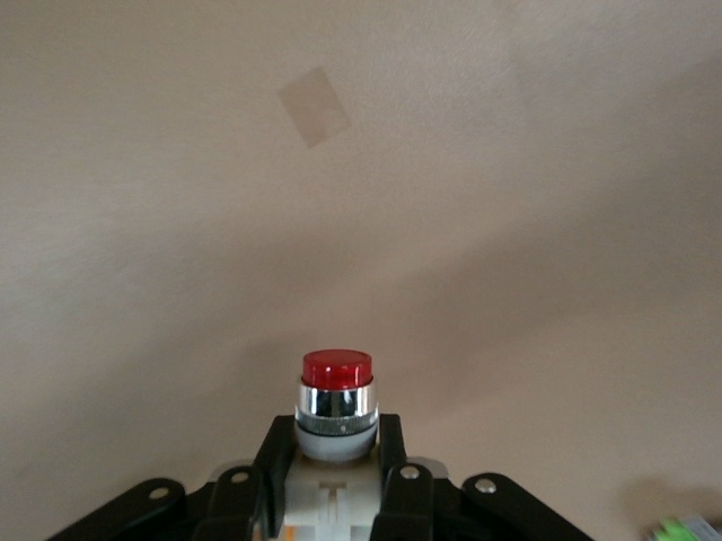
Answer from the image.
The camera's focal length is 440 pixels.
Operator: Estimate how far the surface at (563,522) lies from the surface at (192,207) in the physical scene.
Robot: roughly 192 mm
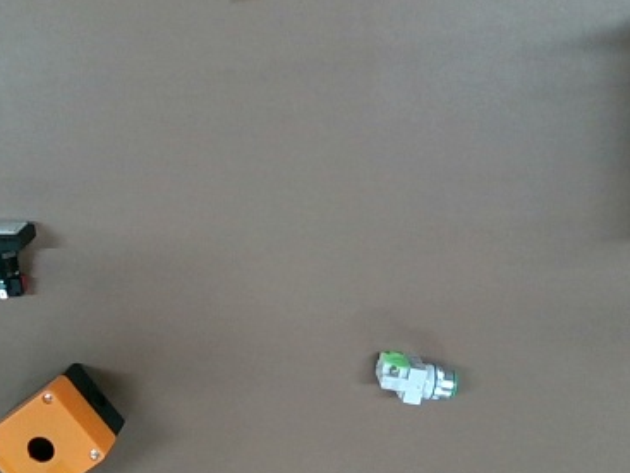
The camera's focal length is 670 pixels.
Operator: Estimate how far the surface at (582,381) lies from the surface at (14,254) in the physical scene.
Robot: roughly 491 mm
